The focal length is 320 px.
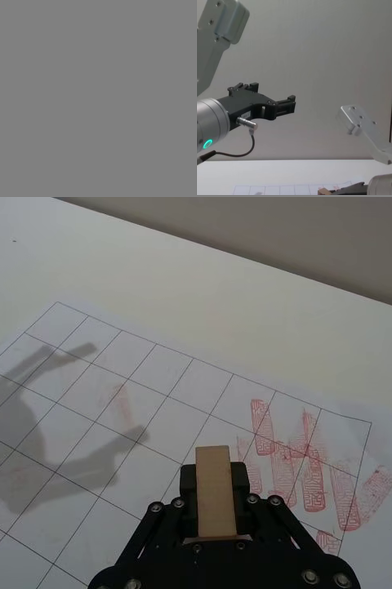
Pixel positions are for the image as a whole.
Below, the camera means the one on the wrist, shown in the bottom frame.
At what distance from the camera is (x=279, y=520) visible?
5.57 inches

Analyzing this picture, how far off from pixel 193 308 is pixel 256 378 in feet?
0.24

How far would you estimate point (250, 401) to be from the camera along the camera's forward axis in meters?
0.21

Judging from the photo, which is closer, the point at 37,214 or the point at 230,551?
the point at 230,551

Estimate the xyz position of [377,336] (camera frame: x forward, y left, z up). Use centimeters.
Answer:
(21.5, -12.5, 3.9)

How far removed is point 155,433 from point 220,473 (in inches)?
2.38

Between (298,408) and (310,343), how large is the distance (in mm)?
48

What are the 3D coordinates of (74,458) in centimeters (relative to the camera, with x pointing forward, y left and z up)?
(20.2, 7.6, -4.1)

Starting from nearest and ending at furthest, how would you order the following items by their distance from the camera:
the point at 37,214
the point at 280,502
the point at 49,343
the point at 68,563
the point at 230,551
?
the point at 230,551
the point at 280,502
the point at 68,563
the point at 49,343
the point at 37,214

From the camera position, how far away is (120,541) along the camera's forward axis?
0.18 meters

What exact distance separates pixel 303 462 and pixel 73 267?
23.1cm

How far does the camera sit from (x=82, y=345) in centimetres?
23.5

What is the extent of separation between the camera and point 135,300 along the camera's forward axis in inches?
9.67

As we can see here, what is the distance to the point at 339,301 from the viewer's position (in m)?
0.23

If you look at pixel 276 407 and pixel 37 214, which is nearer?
pixel 276 407

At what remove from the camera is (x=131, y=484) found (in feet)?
0.63

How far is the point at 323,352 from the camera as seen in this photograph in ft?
0.70
